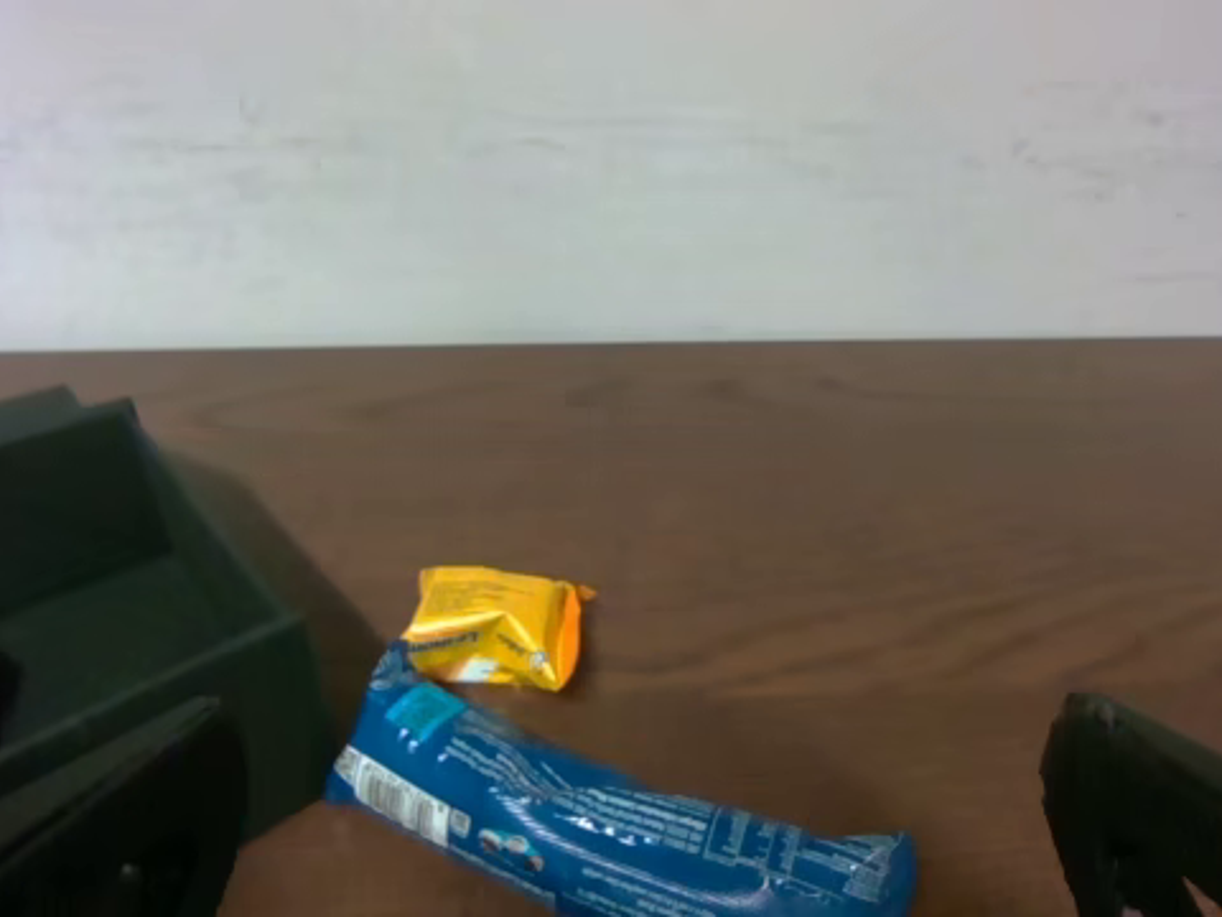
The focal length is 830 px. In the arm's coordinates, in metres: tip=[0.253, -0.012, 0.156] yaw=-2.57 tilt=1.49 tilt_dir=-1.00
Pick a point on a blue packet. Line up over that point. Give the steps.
Blue packet: at (609, 849)
Where the gripper would land: below the image
Offset right in the image ≈ -0.010 m
Offset up in the image ≈ 0.077 m
Image right, in the arm's axes = (cos(yaw), sin(yaw)) = (cos(-2.57), sin(-2.57)) = (-0.841, -0.541)
Image up, in the arm's axes = (-sin(yaw), cos(yaw)) = (0.541, -0.841)
Move = offset right × image right + offset up × image up = -0.010 × (-0.841, -0.541) + 0.077 × (0.541, -0.841) = (0.050, -0.059) m
New position = tip + move = (0.253, -0.012) + (0.050, -0.059) = (0.303, -0.071) m
Length of the move = √(0.050² + (-0.059)²) = 0.077 m
Lined up before the move (within 0.02 m)? 0.077 ≥ 0.02, so no
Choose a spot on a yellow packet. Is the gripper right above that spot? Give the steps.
Yellow packet: at (490, 635)
Where the gripper would land: below the image
Offset right in the image ≈ -0.059 m
Offset up in the image ≈ 0.170 m
Image right, in the arm's axes = (cos(yaw), sin(yaw)) = (cos(-2.57), sin(-2.57)) = (-0.841, -0.541)
Image up, in the arm's axes = (-sin(yaw), cos(yaw)) = (0.541, -0.841)
Move = offset right × image right + offset up × image up = -0.059 × (-0.841, -0.541) + 0.170 × (0.541, -0.841) = (0.142, -0.111) m
New position = tip + move = (0.253, -0.012) + (0.142, -0.111) = (0.395, -0.123) m
Length of the move = √(0.142² + (-0.111)²) = 0.180 m
Lined up (within 0.02 m)? 0.180 ≥ 0.02, so no
